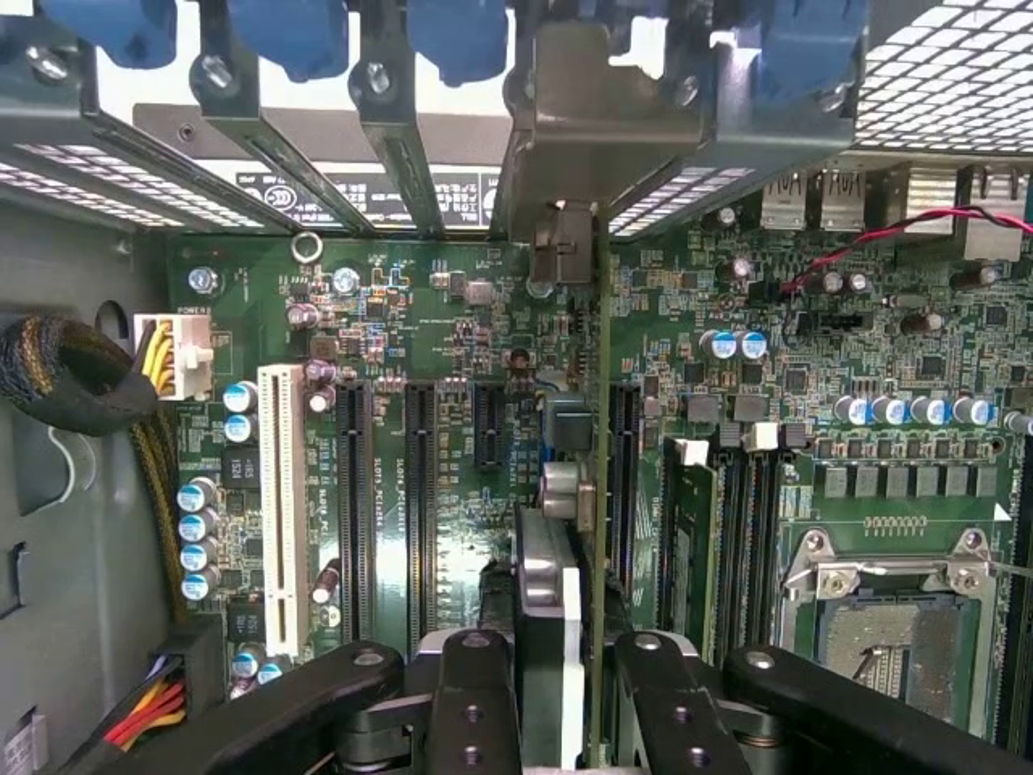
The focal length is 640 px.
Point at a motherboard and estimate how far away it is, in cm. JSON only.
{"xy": [812, 480], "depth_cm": 20.7}
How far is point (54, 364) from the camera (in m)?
0.128
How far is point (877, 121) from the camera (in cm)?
14.0
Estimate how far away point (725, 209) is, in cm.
18.2
